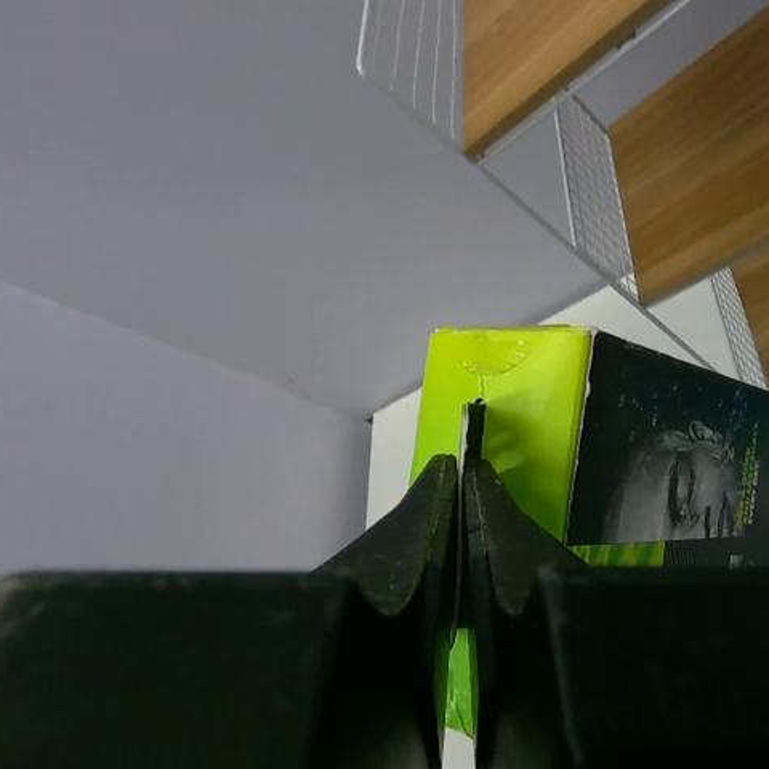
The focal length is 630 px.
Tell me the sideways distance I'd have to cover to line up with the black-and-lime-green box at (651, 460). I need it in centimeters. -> 5.2 centimetres right
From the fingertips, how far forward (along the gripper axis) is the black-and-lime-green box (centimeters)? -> Approximately 0.9 centimetres
